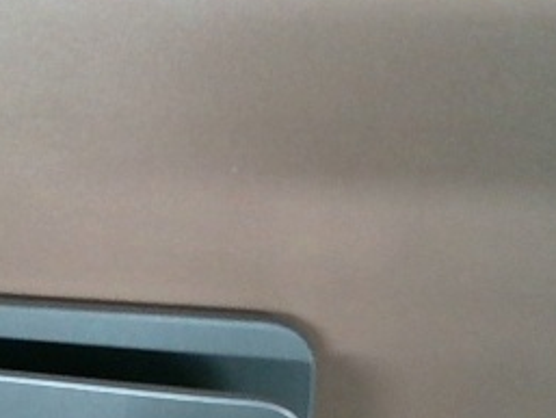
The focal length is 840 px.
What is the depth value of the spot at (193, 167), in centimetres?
16.9
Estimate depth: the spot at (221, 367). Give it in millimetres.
175
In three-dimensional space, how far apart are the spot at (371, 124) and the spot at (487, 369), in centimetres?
5.8
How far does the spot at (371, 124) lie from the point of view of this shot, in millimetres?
166
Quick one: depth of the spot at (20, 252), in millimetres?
176
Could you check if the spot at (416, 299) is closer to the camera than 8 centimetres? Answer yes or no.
no
